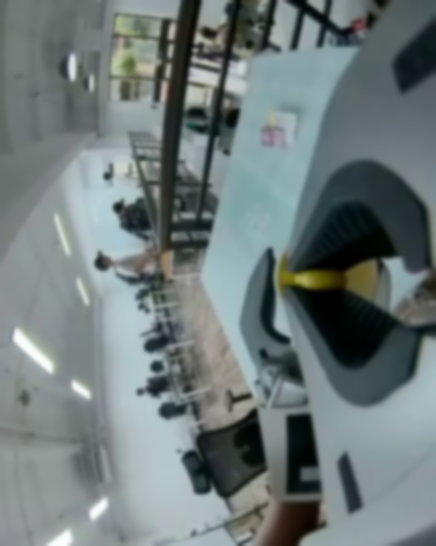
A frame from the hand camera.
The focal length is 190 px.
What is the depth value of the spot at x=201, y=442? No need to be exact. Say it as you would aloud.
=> four feet
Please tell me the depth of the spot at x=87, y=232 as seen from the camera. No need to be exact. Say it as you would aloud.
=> fifteen feet
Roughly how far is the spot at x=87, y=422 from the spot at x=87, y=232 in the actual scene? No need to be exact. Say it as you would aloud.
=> seventeen feet
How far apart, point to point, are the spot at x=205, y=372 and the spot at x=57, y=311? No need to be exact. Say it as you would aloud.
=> fourteen feet
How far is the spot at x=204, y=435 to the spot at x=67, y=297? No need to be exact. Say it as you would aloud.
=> nineteen feet
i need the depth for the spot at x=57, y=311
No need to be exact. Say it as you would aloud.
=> thirteen feet
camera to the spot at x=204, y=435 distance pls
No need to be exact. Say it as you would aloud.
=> four feet
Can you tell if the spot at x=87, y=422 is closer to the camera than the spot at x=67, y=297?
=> yes
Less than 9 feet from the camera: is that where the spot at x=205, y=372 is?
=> no
